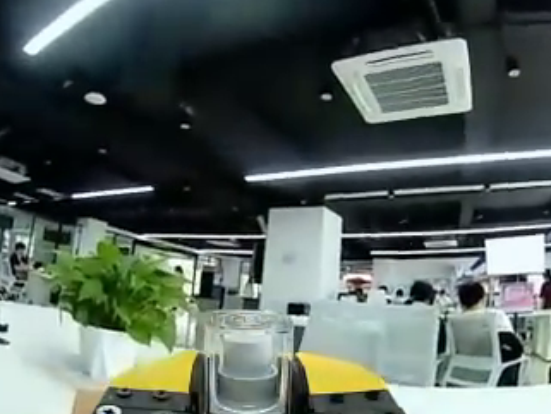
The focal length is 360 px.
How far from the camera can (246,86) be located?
294.9cm

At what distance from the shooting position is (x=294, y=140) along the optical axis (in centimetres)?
370.1

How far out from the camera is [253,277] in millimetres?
5339

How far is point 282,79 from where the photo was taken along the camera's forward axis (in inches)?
111.56

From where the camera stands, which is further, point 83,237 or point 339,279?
point 339,279

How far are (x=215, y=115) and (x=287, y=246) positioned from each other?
2593 millimetres

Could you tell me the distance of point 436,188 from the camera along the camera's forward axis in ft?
14.813

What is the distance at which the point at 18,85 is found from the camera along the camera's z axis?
2859mm

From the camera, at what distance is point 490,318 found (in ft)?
6.288

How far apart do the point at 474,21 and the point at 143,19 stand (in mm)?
2350

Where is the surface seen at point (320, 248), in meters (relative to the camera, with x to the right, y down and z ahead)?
(0.658, 0.602, 5.262)

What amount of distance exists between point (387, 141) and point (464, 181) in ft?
4.966

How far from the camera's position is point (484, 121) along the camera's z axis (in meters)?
2.989

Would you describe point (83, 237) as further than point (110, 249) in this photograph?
Yes

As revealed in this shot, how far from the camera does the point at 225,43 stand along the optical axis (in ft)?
8.151

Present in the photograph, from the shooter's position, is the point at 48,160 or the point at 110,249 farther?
the point at 48,160

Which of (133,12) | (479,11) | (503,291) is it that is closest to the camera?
(479,11)

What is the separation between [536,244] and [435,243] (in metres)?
2.472

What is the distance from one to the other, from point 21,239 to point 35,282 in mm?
752

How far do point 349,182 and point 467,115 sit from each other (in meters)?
1.986

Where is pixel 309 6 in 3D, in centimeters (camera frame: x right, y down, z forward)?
(25.2, -129.4, 208.7)

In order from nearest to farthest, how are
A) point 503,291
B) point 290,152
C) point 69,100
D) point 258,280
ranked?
point 503,291 → point 69,100 → point 290,152 → point 258,280

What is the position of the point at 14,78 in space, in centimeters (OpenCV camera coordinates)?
(-256.5, -127.6, 273.8)
